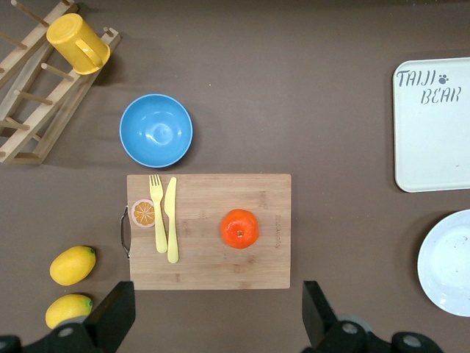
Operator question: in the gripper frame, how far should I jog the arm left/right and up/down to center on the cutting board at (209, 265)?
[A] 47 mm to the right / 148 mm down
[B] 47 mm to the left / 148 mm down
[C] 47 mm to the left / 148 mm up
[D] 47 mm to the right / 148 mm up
B
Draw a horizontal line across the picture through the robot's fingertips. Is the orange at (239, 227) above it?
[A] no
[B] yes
B
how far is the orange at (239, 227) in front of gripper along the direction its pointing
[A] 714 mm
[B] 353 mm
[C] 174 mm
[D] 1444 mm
B
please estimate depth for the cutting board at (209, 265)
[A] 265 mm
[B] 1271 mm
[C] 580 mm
C
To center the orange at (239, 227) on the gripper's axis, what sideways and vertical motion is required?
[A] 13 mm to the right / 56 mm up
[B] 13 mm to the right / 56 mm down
B
